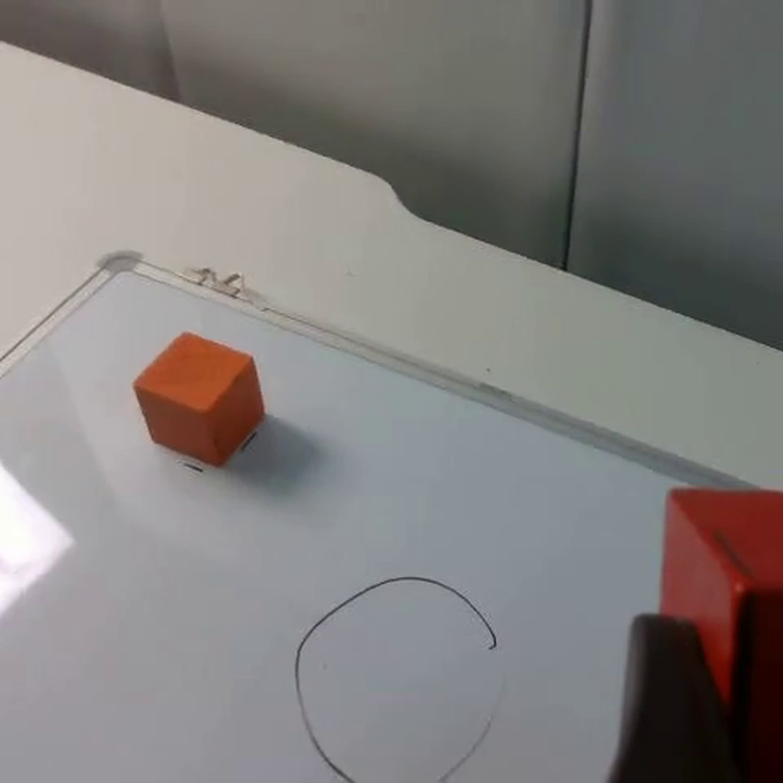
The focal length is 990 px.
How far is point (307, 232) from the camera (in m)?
0.759
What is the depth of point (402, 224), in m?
0.774
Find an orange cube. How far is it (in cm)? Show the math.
Position in the image: (198, 392)
Endpoints: (141, 374), (257, 421)
Apparent size = √((257 - 141)² + (421 - 374)²) = 125 px
Real size ≈ 7.4 cm
Distance = focal length · real size / apparent size = 990 · 7.4 / 125 = 58.6 cm
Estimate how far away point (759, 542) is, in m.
0.111
